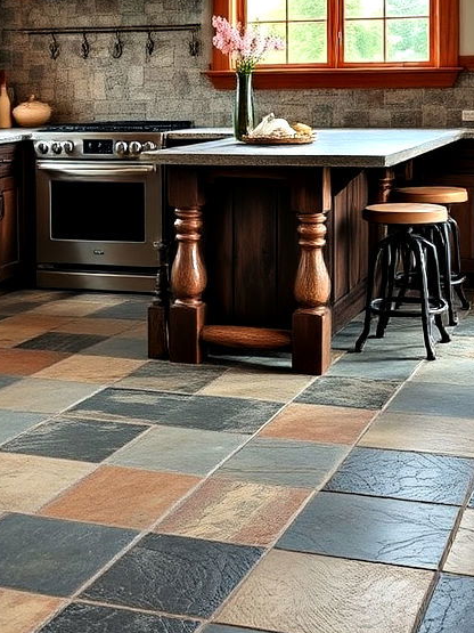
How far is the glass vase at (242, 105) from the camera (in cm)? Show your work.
Edge pixels: (241, 70), (241, 140)
Actual span ~ 32.3 cm
Apparent span = 140 - 70 = 70 px
Focal length ~ 1210 px
Distance from the camera = focal length * actual span / apparent span = 1210 * 32.3 / 70 = 558.3 cm
